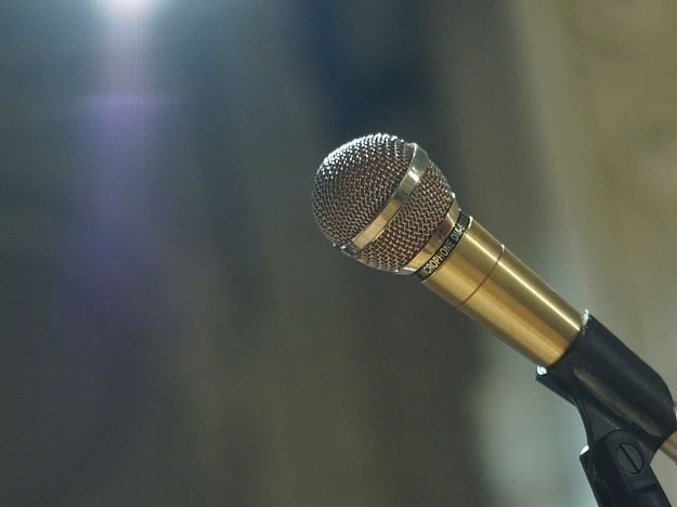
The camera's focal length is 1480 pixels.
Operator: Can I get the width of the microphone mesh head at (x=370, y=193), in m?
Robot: roughly 0.046 meters
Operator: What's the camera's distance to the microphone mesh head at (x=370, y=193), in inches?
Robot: roughly 20.5 inches
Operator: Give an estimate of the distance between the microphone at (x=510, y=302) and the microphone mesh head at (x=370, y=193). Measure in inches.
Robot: roughly 2.5 inches
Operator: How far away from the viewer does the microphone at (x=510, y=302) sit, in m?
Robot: roughly 0.527 meters
